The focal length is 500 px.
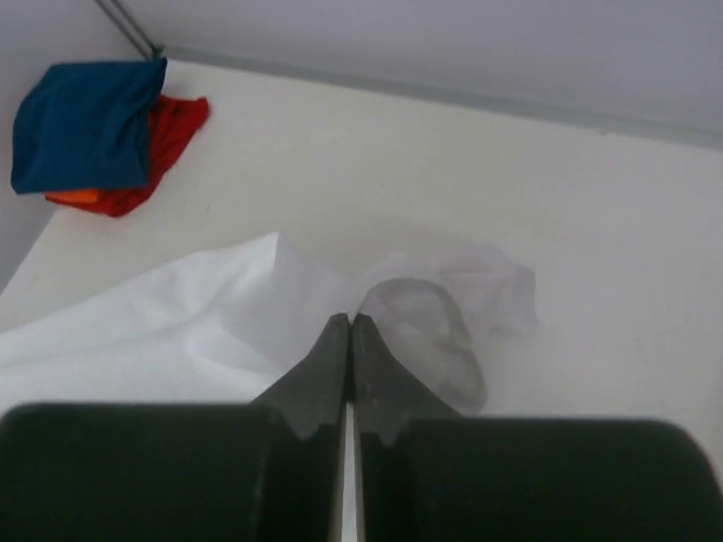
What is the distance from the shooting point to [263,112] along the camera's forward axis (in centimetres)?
69.6

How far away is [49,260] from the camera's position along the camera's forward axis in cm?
70.2

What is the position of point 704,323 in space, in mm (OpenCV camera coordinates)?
(307, 47, 447)

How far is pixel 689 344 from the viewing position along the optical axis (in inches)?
17.47

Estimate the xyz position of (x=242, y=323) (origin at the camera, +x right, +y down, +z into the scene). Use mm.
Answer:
(-73, 32, 303)

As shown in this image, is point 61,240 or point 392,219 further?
point 61,240

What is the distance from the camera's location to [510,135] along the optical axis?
0.58 meters

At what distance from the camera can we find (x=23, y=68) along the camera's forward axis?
2.295ft

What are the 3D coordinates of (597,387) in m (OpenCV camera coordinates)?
(0.212, 0.105, 0.450)

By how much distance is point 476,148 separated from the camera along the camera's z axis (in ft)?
1.91

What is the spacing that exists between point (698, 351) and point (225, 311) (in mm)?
407

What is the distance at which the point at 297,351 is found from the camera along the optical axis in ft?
0.98

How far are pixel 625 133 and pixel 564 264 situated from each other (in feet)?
0.57

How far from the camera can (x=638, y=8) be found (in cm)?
43.9

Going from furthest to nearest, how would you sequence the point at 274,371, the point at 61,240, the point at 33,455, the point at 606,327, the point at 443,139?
the point at 61,240 > the point at 443,139 > the point at 606,327 > the point at 274,371 > the point at 33,455

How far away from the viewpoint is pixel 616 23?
0.46 metres

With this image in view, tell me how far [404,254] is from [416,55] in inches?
9.87

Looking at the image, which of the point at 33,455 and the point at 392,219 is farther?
the point at 392,219

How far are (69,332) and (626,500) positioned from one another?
1.154 ft

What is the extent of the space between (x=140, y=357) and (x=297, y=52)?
0.54 m

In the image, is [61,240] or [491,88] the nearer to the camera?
[491,88]

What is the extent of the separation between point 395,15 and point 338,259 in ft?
0.94

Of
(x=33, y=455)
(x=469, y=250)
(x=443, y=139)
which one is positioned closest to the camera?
(x=33, y=455)
